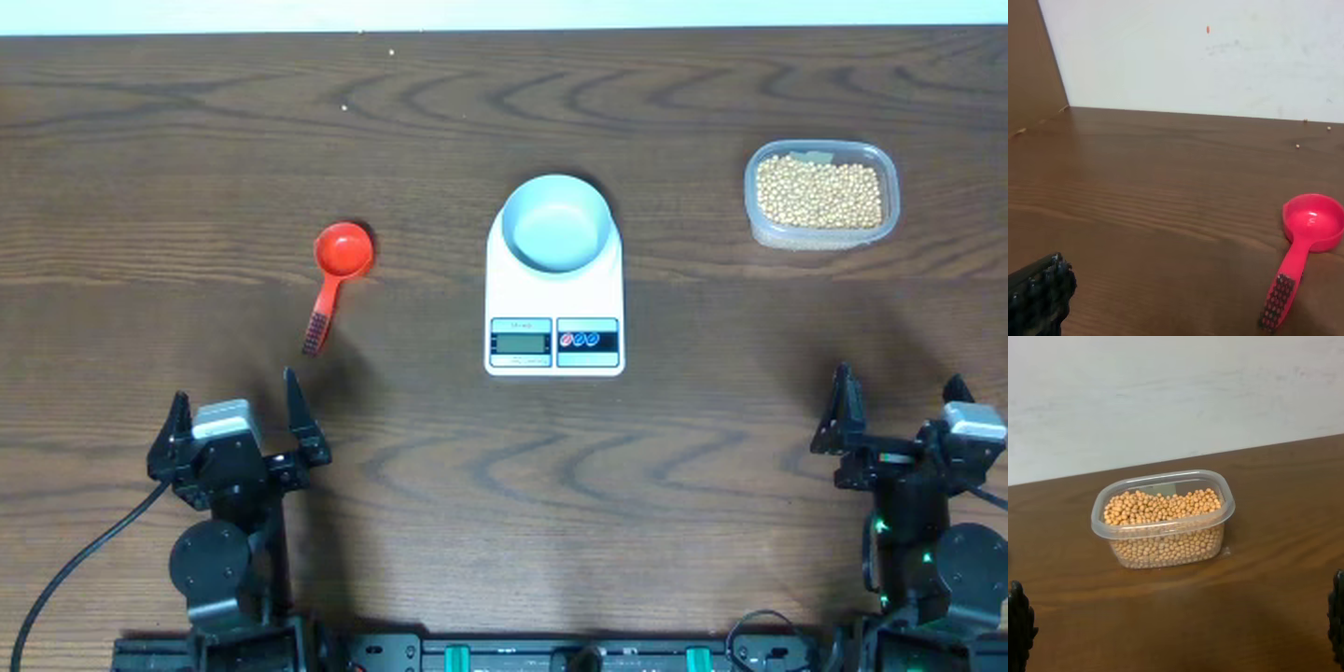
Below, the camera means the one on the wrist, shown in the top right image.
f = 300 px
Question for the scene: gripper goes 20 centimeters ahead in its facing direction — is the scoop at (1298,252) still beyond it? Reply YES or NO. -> NO.
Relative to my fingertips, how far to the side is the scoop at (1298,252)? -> 7.9 centimeters to the right.
